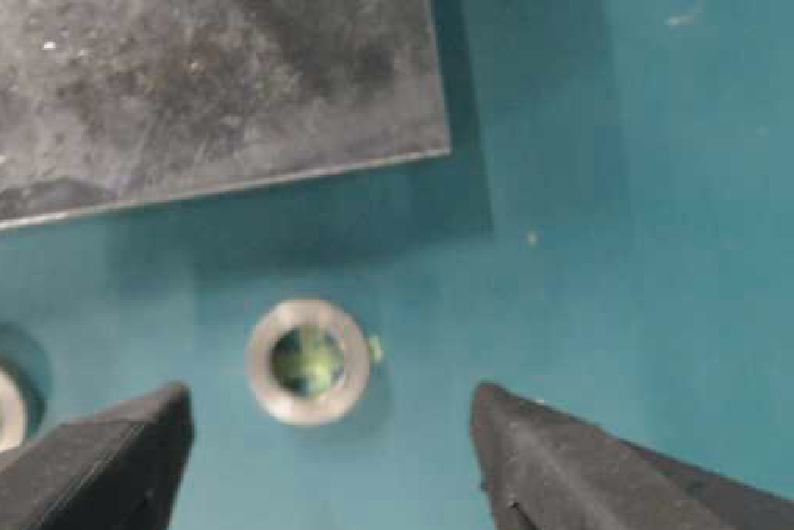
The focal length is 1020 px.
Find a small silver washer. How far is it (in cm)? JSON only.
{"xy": [289, 407], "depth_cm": 20.5}
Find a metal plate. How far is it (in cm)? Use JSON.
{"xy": [2, 113], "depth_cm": 18.1}
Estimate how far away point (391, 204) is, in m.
0.21
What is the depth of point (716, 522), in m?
0.09
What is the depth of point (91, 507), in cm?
10.7
